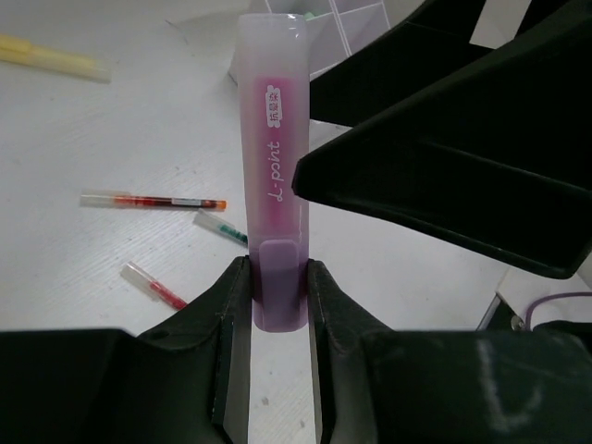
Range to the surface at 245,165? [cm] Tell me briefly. Along the camera's viewing axis, the surface at 245,165 is 12.8cm out.
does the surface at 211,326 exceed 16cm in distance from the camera No.
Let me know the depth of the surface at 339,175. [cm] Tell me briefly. The estimated depth of the surface at 339,175 from the camera is 10.2cm.
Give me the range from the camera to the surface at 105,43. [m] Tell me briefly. The camera sees the surface at 105,43 at a depth of 0.410m.
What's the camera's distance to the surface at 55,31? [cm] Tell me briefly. The z-distance from the camera to the surface at 55,31 is 38.9cm.
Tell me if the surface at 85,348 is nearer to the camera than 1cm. No.
